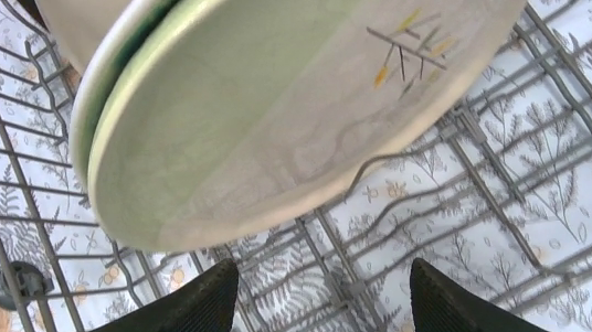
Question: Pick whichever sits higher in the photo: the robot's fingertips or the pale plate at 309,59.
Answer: the pale plate at 309,59

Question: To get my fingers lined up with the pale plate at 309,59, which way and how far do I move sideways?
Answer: left: 5 millimeters

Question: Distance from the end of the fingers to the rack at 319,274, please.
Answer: 157 millimeters

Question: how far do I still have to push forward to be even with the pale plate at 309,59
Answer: 56 millimeters

